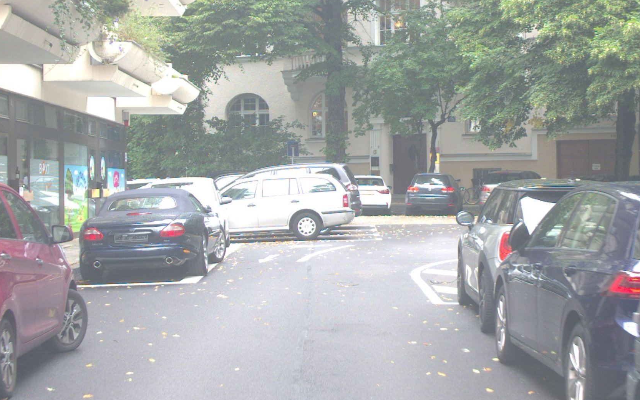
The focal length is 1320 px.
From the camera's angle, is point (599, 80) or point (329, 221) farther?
point (599, 80)

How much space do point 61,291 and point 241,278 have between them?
27.1 ft

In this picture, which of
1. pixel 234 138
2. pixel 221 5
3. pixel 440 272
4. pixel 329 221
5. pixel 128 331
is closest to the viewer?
pixel 128 331

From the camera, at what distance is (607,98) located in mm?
38922

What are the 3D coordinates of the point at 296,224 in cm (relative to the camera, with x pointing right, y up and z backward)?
(-50, -53, -2864)

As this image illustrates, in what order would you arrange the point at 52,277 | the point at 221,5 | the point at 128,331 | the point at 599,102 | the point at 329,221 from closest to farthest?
the point at 52,277 → the point at 128,331 → the point at 329,221 → the point at 599,102 → the point at 221,5

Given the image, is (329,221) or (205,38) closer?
(329,221)

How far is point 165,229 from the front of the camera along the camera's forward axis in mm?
18016

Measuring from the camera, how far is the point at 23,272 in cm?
854

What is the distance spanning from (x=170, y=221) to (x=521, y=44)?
96.4ft

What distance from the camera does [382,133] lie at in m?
56.4

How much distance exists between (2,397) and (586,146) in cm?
4547

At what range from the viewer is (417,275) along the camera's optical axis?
60.7 feet

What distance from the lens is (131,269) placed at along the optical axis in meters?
18.3

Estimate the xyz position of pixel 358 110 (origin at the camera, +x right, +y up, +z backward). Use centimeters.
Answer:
(165, 386, -5705)

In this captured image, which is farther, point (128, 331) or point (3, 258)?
point (128, 331)

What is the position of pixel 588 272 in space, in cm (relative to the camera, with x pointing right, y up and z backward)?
(161, -43, -788)

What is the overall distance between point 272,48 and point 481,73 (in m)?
8.65

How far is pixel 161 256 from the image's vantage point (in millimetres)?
18104

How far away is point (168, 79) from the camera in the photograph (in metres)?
29.9

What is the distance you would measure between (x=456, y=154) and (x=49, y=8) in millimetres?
38060

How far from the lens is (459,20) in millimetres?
45534

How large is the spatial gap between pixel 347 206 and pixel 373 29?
28.2 metres
